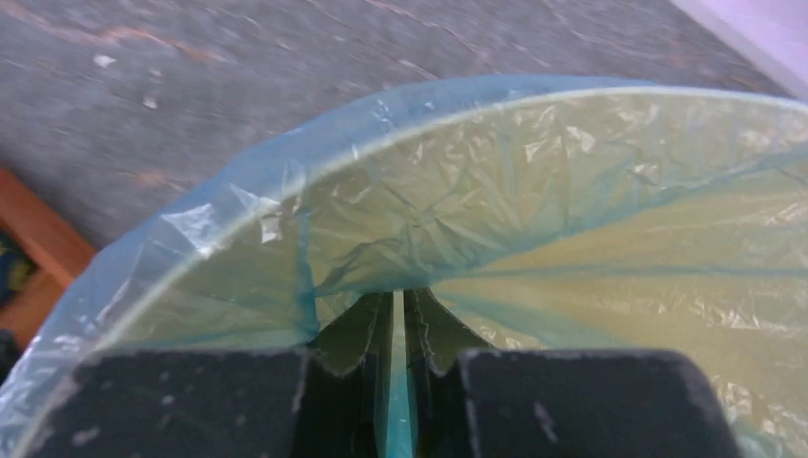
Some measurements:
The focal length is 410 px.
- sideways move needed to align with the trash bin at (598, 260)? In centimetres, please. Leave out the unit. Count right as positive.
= +7.5
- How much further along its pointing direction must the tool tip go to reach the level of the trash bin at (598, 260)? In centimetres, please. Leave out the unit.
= 0.6
